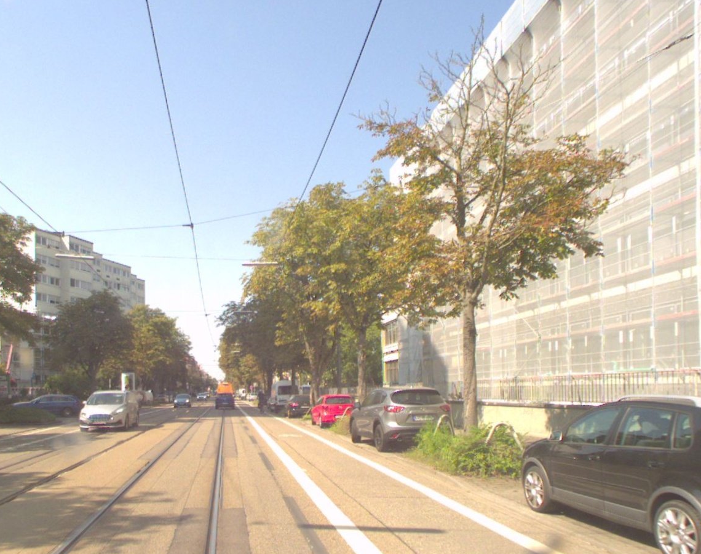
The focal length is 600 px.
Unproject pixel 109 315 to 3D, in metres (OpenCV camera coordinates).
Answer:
(-21.41, 3.08, 50.08)

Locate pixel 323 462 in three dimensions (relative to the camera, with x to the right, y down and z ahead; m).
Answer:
(-0.60, 3.83, 12.27)

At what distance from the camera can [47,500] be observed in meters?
7.24

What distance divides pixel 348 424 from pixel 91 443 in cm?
881

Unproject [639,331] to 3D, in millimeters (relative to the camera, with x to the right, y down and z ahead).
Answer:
(10852, 2306, 26054)

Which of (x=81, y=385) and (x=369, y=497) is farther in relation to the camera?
(x=81, y=385)

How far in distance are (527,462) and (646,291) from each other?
22.5 metres

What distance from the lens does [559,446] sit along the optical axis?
25.0ft

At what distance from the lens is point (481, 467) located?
1005 centimetres

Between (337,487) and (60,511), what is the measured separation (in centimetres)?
423

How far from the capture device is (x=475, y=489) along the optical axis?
954 centimetres

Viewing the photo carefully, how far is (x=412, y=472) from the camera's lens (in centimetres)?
1122

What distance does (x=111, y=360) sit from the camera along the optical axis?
54300 mm

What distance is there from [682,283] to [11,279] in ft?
93.1

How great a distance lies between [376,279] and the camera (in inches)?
937

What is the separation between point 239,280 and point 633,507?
2533 centimetres

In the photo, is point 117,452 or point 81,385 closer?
point 117,452

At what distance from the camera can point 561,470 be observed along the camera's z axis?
7.51 m

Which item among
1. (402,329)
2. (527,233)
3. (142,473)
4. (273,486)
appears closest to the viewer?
(273,486)

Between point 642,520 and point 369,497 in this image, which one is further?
point 369,497

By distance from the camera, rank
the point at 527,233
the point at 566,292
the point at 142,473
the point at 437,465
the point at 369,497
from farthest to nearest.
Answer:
1. the point at 566,292
2. the point at 527,233
3. the point at 437,465
4. the point at 142,473
5. the point at 369,497

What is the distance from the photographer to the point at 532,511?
7.83 metres

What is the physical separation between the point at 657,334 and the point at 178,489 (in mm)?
21641
